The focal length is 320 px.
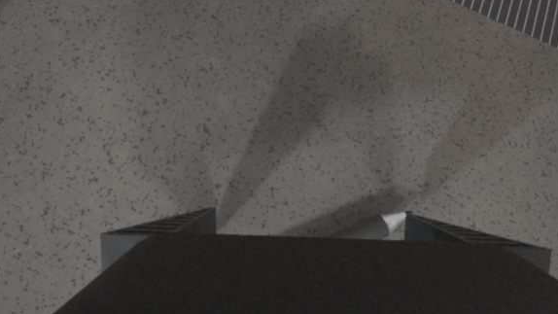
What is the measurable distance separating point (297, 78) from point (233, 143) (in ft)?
0.18

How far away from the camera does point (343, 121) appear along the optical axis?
18.1 centimetres

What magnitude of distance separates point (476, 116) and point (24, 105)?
9.87 inches

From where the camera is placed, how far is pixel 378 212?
170 millimetres

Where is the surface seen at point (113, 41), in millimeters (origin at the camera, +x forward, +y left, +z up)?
(180, 93, 65)

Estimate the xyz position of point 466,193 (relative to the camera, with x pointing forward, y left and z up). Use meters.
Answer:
(0.177, -0.104, -0.020)

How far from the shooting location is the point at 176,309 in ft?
0.17

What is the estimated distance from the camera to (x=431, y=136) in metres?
0.18

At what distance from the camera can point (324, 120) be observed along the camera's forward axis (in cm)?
18.0

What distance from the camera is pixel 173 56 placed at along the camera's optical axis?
0.18 m

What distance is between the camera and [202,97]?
6.96 inches

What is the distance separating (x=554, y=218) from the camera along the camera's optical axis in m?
0.18

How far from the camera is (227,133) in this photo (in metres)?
0.17

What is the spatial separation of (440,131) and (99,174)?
187 millimetres

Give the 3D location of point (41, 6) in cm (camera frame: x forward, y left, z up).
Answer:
(18.1, 13.4, 8.5)

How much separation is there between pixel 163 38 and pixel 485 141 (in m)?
0.20
